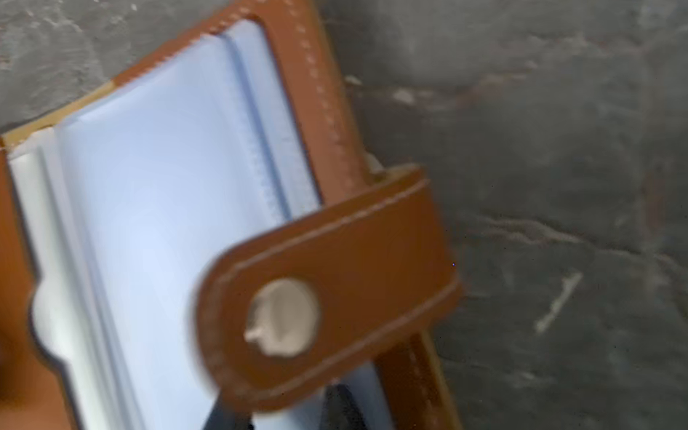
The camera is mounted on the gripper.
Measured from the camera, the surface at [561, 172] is 10 centimetres away.
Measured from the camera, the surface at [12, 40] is 13 centimetres away.
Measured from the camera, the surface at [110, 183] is 11 centimetres away.
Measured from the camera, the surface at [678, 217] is 10 centimetres away.
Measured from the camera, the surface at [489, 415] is 12 centimetres away.
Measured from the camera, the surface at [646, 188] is 10 centimetres away.
